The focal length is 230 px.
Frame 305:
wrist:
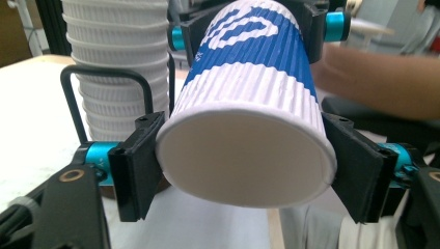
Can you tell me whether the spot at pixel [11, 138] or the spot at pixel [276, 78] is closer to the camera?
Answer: The spot at pixel [276, 78].
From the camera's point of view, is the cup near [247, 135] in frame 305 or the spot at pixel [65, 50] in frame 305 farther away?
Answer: The spot at pixel [65, 50] in frame 305.
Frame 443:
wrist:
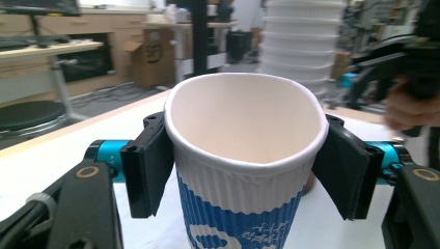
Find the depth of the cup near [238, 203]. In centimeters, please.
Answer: 7.5 centimetres.
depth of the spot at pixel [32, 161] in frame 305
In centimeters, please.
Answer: 25.2 centimetres.
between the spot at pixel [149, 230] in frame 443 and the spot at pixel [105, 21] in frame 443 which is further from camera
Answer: The spot at pixel [105, 21] in frame 443.
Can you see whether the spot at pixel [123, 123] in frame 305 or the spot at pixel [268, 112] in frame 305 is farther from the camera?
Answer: The spot at pixel [123, 123] in frame 305.
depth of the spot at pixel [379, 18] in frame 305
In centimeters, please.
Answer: 331.7 centimetres.
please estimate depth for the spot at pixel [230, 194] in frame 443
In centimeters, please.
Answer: 7.4 centimetres.
